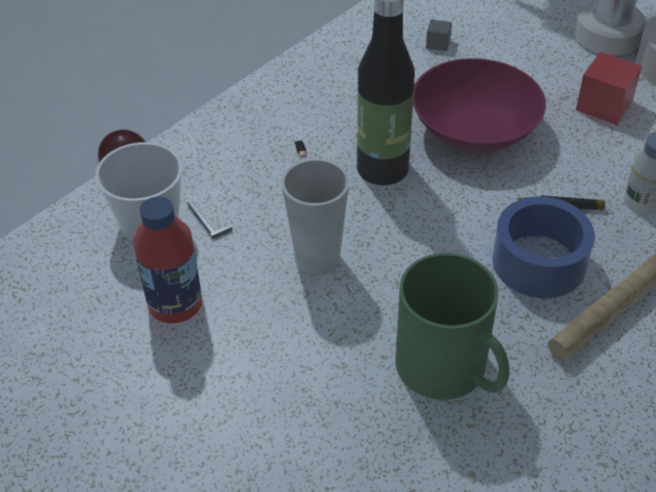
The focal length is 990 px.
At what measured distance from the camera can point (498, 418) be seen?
0.907m

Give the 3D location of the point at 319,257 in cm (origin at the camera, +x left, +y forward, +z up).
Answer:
(0.8, 100.4, -1.1)

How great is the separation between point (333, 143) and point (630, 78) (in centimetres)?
35.9

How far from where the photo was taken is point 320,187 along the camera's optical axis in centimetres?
100.5

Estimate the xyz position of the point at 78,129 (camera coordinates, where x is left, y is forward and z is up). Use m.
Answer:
(0.530, 2.135, 0.248)

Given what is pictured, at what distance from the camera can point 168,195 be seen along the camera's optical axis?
3.328 ft

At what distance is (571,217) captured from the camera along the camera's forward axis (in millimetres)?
1019

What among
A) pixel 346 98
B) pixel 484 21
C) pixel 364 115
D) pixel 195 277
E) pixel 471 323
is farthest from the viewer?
pixel 484 21

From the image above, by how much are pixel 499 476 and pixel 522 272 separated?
218 millimetres

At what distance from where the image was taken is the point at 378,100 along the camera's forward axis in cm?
103.1

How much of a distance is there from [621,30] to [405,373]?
0.599m

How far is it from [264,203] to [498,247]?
267 mm

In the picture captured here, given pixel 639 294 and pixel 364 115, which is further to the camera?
pixel 364 115

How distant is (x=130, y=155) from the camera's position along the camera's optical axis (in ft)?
3.475

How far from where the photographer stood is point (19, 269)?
104.0cm

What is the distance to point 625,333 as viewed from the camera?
3.187 feet

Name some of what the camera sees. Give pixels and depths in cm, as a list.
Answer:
- cup [139, 181]: 108.0 cm
- bowl [478, 103]: 120.7 cm
- bottle [650, 175]: 104.1 cm
